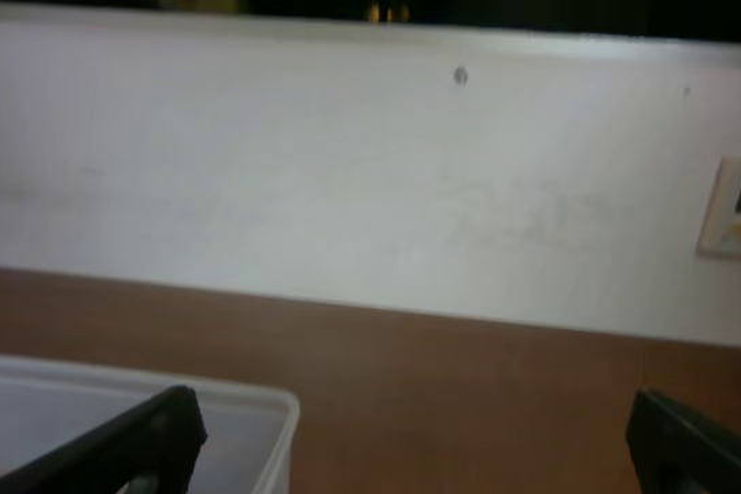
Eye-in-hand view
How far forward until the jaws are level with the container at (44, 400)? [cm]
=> The container at (44, 400) is 17.7cm ahead.
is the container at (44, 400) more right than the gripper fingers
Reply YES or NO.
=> NO.
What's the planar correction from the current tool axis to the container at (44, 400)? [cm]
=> It's 27.4cm to the left and 17.0cm down.
